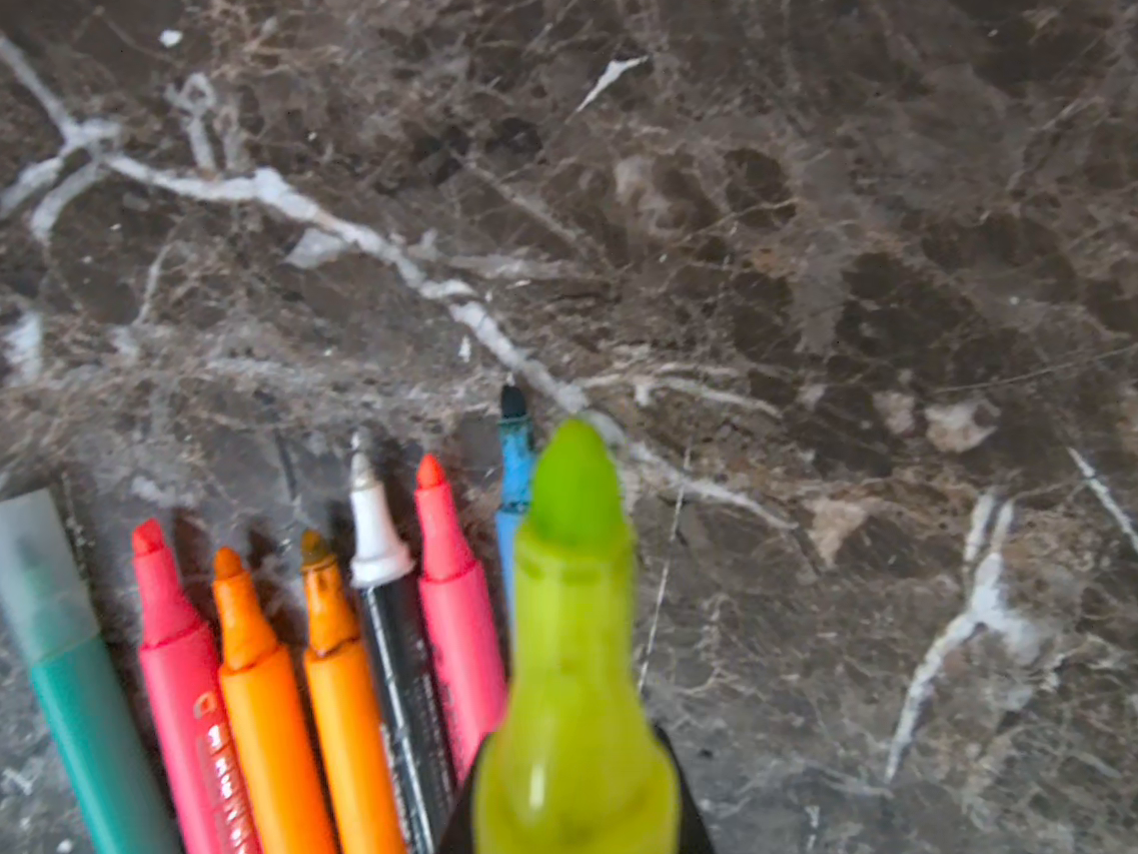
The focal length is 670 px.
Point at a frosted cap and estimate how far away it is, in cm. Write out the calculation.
Location: (32, 573)
Edges: (5, 501), (64, 652)
Apparent size = √((64 − 5)² + (652 − 501)²) = 162 px
Real size ≈ 3.5 cm
Distance from the camera = focal length × real size ÷ apparent size = 670 × 3.5 ÷ 162 = 14.5 cm
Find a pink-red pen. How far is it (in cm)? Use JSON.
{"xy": [179, 648], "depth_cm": 15.6}
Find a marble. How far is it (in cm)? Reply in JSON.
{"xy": [947, 147], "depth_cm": 15.3}
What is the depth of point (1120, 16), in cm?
14.9
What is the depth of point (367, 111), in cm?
15.6
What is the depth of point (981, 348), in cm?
15.6
